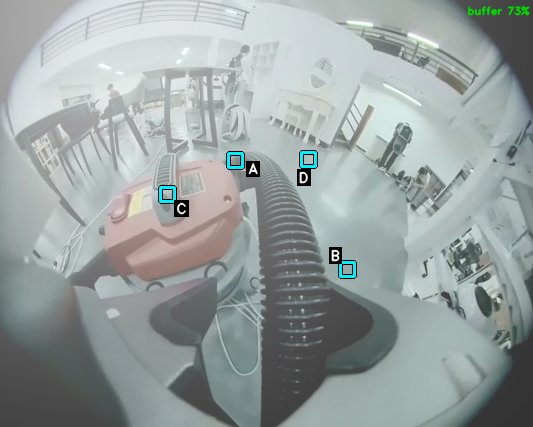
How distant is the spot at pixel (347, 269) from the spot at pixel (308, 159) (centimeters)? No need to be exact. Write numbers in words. One hundred thirty-six centimetres
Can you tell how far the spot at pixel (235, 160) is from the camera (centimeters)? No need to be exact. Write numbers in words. Twenty-six centimetres
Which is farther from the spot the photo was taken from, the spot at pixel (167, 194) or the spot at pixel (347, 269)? The spot at pixel (347, 269)
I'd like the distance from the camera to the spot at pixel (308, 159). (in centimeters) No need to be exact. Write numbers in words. One hundred fifty-one centimetres
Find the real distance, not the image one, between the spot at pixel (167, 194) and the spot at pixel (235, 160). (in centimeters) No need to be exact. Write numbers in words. Seventeen centimetres
